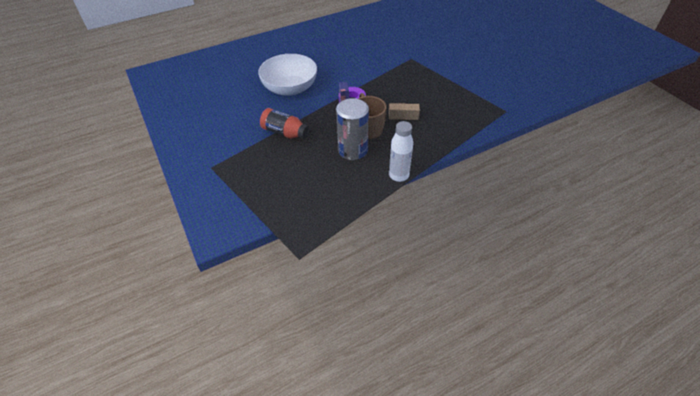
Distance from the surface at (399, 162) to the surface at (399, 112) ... 20.6 cm
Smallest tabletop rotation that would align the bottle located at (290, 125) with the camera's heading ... 61°
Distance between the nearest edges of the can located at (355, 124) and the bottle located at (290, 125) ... 7.7 cm
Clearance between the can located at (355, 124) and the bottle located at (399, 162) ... 6.8 cm
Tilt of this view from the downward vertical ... 41°
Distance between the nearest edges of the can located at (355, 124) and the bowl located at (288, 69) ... 19.4 cm
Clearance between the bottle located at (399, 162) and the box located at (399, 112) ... 16.0 cm
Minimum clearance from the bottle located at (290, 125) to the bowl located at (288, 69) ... 7.4 cm
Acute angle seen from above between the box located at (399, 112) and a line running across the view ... 3°
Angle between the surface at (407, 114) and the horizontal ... 88°
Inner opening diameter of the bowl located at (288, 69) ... 14.4 cm
